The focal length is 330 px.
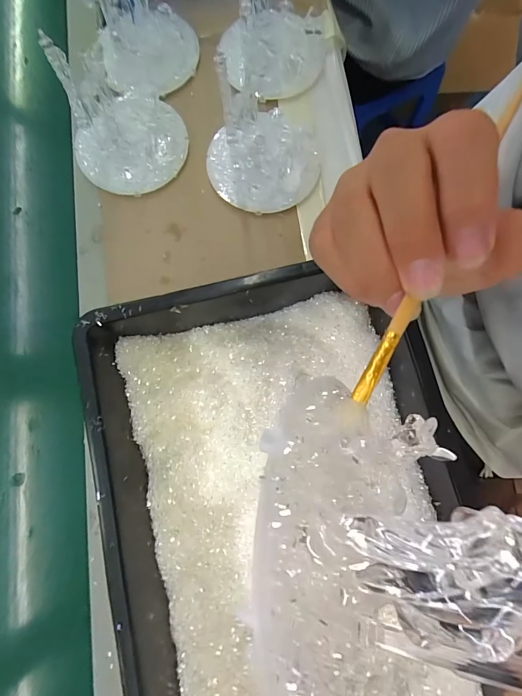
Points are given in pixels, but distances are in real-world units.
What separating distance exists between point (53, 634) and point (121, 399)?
100.2cm

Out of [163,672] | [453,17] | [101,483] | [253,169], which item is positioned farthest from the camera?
[453,17]

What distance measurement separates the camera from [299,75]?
1.340ft

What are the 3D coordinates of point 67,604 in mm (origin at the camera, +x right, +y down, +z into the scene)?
(-524, 697, 905)

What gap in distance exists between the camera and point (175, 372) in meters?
0.324

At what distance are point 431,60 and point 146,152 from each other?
23.53 inches

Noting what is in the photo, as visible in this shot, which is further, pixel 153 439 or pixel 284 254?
pixel 284 254

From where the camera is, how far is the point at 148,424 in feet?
1.016

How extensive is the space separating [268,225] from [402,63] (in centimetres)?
50.0

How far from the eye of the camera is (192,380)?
0.325m

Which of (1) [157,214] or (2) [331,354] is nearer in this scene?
(2) [331,354]

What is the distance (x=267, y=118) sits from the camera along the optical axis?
0.386m

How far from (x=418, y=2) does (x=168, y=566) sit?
0.856 metres

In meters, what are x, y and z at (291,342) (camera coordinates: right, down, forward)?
(0.031, -0.006, 0.335)

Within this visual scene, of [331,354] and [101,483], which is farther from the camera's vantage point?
[331,354]

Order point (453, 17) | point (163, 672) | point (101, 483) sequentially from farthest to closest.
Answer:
point (453, 17)
point (163, 672)
point (101, 483)

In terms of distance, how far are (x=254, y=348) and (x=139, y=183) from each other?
244 mm

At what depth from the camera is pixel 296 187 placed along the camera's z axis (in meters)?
0.382

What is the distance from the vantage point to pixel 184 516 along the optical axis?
299mm

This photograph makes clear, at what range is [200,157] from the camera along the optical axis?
407mm

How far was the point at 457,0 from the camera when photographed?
0.495 m

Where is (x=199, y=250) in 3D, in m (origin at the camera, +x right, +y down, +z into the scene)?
(-0.070, -0.112, 0.383)

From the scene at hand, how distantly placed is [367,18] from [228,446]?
746 mm
